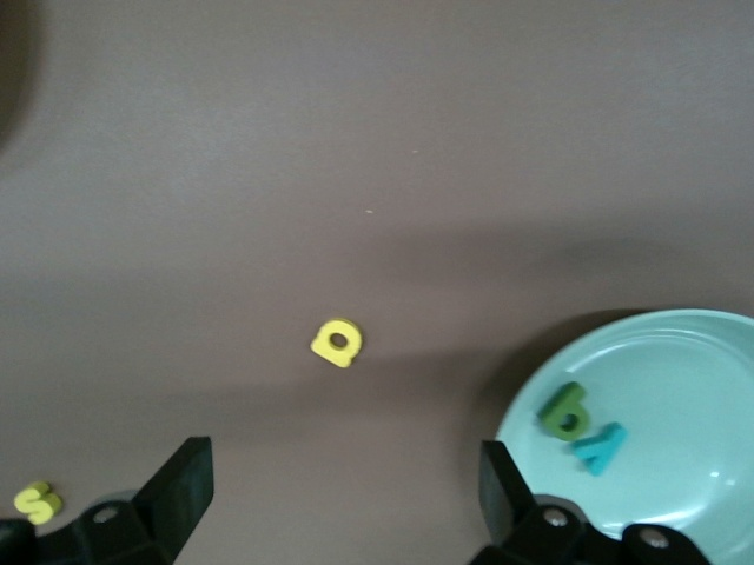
end effector approach distance the green plate seen at [694, 389]: 9.8 cm
lateral correction for the green plate seen at [694, 389]: Right
